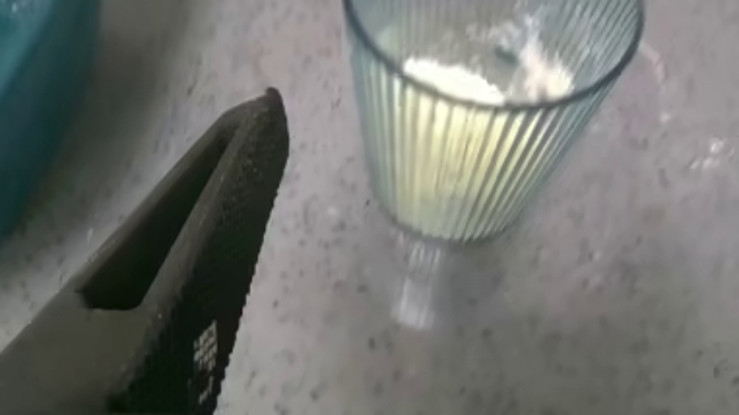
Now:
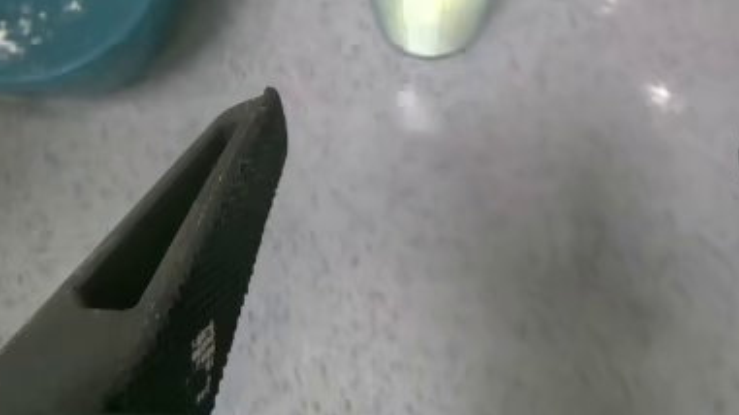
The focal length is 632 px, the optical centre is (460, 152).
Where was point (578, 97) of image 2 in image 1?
[689, 302]
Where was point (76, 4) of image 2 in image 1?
out of view
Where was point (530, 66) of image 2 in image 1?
[610, 251]
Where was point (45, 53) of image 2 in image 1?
out of view
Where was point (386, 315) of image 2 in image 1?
out of view
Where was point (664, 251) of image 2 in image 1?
out of view
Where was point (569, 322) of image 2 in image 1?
out of view
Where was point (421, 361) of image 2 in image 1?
out of view
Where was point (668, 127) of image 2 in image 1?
out of view
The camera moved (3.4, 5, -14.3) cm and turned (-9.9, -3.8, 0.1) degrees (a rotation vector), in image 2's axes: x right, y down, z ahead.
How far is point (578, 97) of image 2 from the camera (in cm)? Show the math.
In image 1: (689, 302)
Lens distortion: small
Corrected for the turn = (689, 302) rotated by (9.9, 3.8, -0.1) degrees = (731, 192)
Disparity in x = 731 - 578 = 153 px
Pixels from centre = 731 - 460 = 271 px
Depth = (focal length * move right - pixels from centre * move ahead) / disparity = (632 * 3.4 - 271 * (-14.3)) / 153 = (2148.8 - (-3875.3)) / 153 = 6024.1 / 153 = 39.4 cm
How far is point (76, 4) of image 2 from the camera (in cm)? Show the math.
In image 1: out of view, so can't triangulate
Depth: about 39.2 cm
